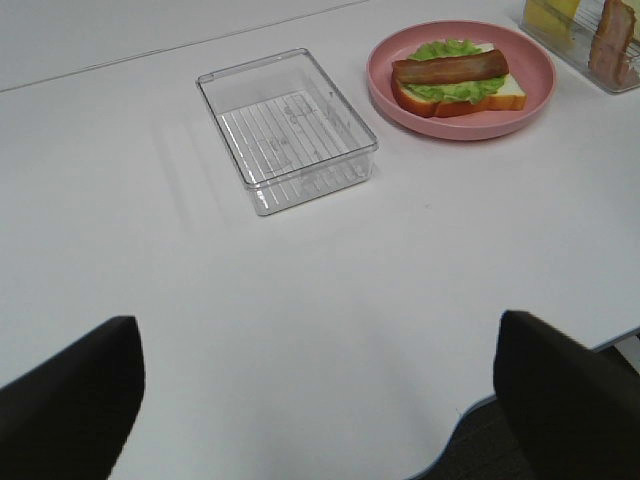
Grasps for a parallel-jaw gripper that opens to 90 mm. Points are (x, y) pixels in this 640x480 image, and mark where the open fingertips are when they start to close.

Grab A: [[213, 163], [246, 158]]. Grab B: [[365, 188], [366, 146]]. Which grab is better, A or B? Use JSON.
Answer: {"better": "A", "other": "finger_hits_object"}

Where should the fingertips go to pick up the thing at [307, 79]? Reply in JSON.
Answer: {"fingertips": [[306, 104], [346, 91]]}

